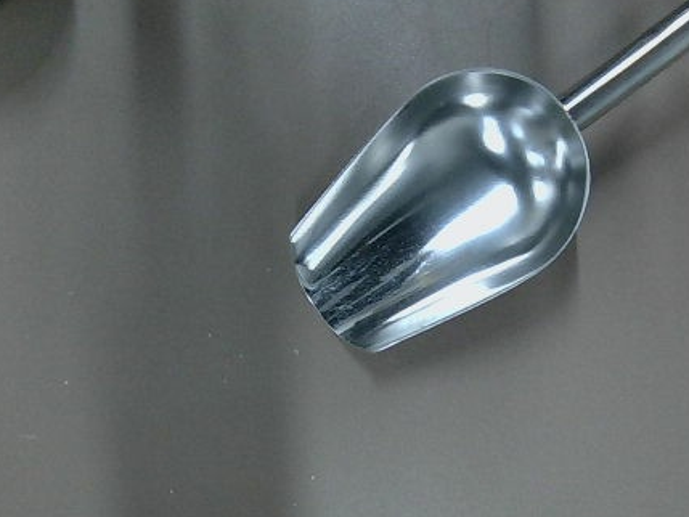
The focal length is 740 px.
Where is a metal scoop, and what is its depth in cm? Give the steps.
Position in the image: (444, 207)
Endpoints: (459, 72), (586, 199)
Size in the image = sqrt((586 - 459)^2 + (199 - 72)^2) = 180 px
Actual size ≈ 8.0 cm
Depth = focal length * actual size / size in the image = 740 * 8.0 / 180 = 32.9 cm
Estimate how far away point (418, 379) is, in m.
0.371
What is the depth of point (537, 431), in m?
0.372
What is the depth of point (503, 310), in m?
0.372
